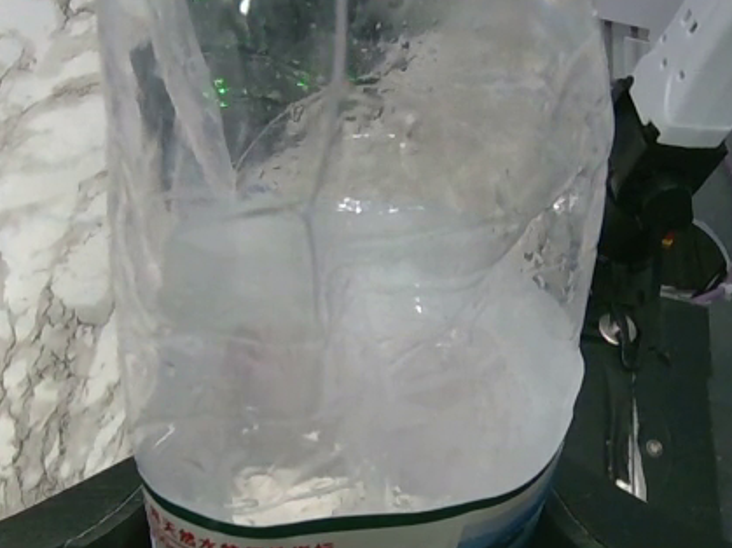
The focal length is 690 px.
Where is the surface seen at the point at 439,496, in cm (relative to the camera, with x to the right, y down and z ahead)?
(0.8, 2.4, 7.3)

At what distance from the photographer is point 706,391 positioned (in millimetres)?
509

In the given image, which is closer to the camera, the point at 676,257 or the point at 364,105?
the point at 364,105

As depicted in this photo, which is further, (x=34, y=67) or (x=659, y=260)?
(x=34, y=67)

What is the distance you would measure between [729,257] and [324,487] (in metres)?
0.612

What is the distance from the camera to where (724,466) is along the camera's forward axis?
1.557ft

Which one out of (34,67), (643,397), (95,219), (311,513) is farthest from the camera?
(34,67)

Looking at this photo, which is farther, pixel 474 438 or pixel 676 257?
pixel 676 257

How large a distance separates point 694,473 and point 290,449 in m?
0.480

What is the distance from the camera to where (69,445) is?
44.1cm

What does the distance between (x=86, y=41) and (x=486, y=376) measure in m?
0.682

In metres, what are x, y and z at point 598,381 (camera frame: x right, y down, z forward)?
(0.175, 0.081, 0.505)

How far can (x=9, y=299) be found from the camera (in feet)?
1.634

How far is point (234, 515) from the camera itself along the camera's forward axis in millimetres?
69

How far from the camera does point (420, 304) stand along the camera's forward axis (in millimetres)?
79

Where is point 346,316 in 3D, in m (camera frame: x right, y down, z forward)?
(-0.002, 0.005, 0.077)

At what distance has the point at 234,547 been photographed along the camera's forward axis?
2.74 inches

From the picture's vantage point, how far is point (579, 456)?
0.471m

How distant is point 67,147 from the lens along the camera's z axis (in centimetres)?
58.5

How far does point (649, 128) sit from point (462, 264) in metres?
0.416

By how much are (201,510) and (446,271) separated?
0.038 m

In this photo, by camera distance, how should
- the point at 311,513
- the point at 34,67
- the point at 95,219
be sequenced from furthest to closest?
1. the point at 34,67
2. the point at 95,219
3. the point at 311,513
